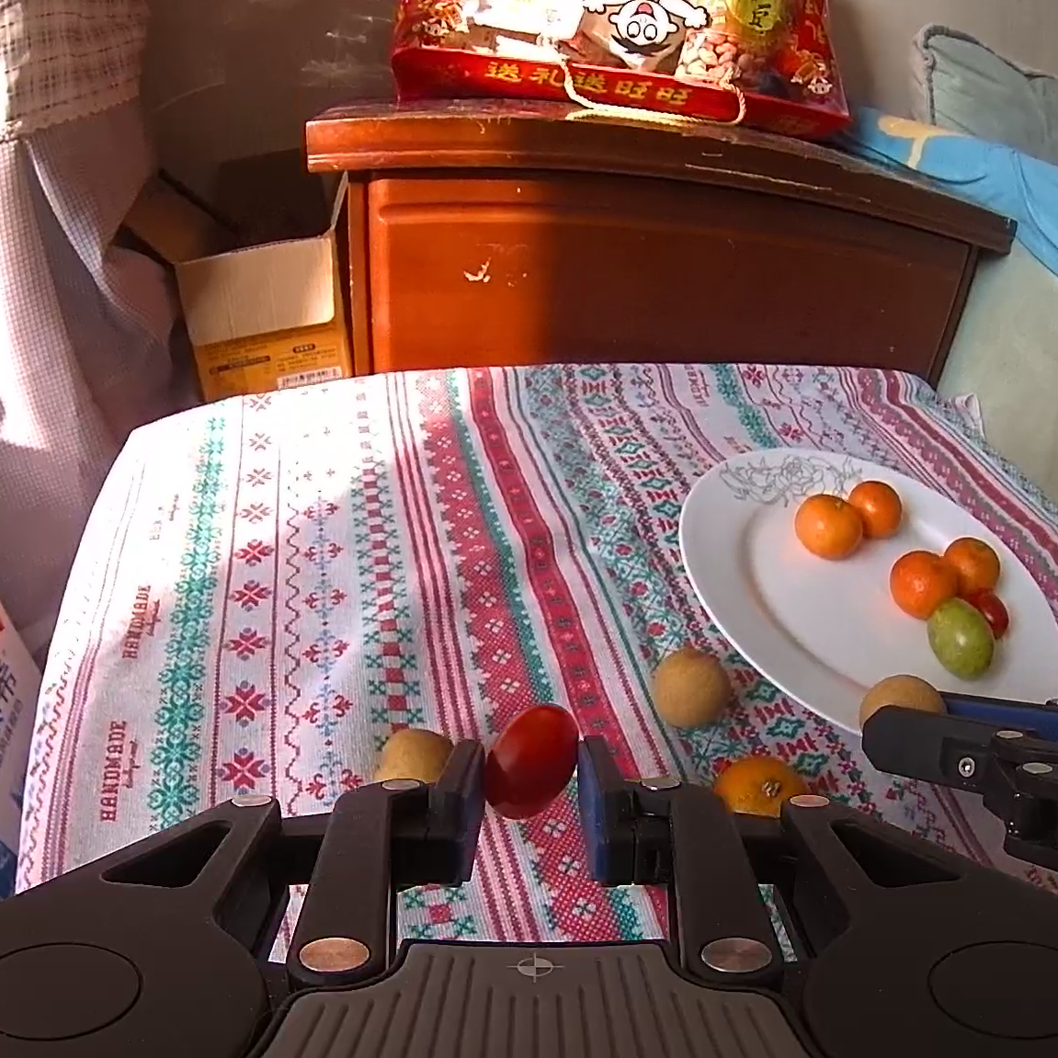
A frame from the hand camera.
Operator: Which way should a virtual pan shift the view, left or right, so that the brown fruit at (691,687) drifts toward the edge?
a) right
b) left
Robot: b
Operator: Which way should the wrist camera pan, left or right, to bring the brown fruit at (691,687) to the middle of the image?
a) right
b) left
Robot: a
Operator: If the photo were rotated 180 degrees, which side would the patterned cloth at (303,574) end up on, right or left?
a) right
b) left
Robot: a
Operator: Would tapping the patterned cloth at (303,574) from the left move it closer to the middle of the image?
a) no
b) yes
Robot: b
